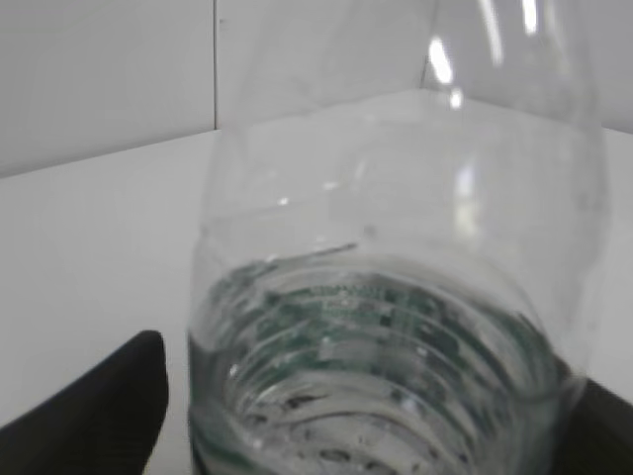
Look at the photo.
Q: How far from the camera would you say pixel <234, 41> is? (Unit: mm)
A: 421 mm
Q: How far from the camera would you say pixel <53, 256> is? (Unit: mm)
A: 246 mm
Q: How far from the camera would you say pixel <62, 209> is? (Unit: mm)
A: 288 mm
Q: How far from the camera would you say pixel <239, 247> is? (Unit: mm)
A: 274 mm
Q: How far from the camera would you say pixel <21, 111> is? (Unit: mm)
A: 322 mm
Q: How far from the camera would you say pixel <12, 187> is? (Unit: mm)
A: 304 mm
